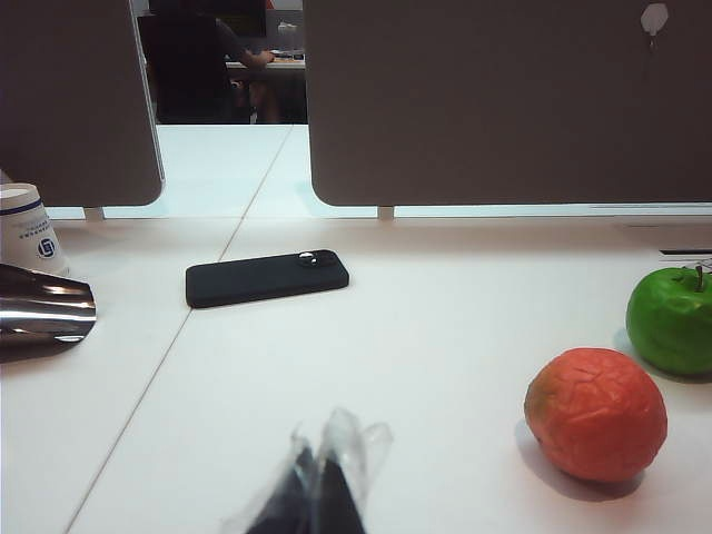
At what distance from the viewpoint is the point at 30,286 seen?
44.7cm

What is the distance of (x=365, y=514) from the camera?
0.28 m

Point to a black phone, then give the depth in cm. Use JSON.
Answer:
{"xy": [268, 277], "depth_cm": 51.8}

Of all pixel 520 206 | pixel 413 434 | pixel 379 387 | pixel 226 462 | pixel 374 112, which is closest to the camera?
pixel 226 462

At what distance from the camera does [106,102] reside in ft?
1.98

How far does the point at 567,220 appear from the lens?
0.70 metres

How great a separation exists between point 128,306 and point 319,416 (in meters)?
0.25

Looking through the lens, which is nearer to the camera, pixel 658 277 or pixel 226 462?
pixel 226 462

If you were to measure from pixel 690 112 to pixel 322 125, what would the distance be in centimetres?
46.5

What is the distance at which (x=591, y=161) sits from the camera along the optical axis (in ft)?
2.19

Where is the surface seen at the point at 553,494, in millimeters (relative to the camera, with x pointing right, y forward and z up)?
(108, 292, -130)

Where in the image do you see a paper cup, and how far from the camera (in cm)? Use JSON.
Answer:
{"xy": [28, 230], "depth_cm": 50.2}

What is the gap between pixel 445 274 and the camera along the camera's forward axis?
55.1 centimetres

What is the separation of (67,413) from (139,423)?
0.06 metres

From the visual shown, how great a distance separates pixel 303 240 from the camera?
0.64m

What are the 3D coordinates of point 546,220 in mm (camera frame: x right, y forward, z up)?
(251, 700, 66)

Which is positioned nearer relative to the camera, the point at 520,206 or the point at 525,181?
the point at 525,181

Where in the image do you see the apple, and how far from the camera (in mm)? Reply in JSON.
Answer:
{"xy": [670, 318], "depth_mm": 366}

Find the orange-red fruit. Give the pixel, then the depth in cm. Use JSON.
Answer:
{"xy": [597, 415], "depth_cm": 26.7}

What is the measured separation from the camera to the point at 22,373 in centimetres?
39.8

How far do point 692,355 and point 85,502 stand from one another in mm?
409
